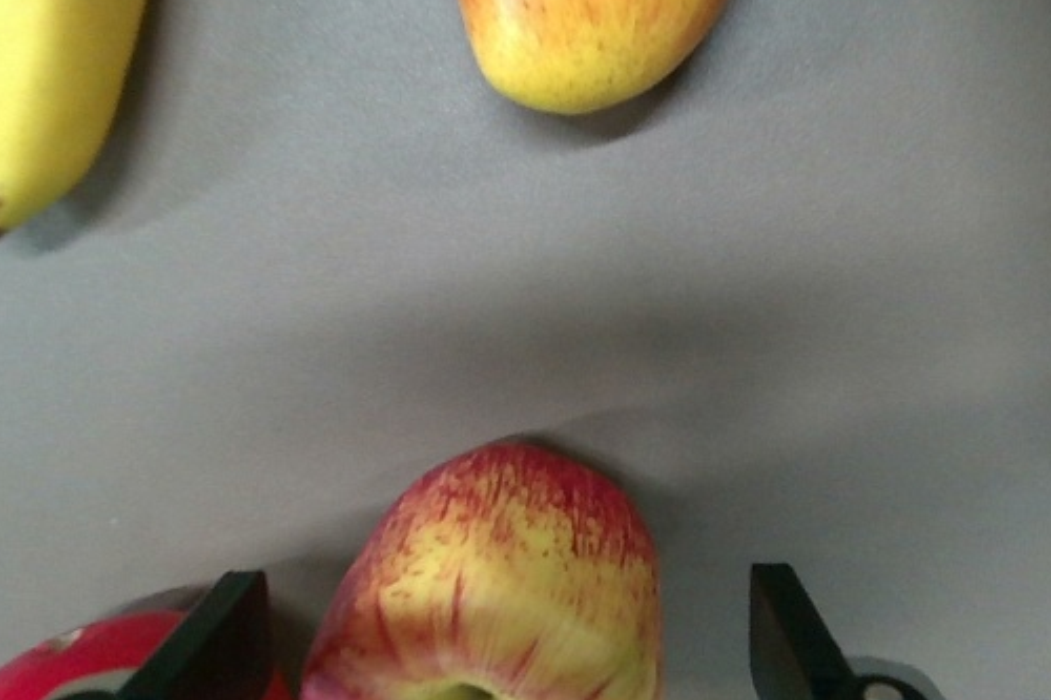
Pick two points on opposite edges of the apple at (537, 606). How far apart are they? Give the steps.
Actual size: about 6.1 cm
Endpoints: (331, 606), (658, 606)
Size in pixels = 658 - 331 = 327 px
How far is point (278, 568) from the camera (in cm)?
20.3
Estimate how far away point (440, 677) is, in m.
0.138
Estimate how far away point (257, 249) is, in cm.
18.9
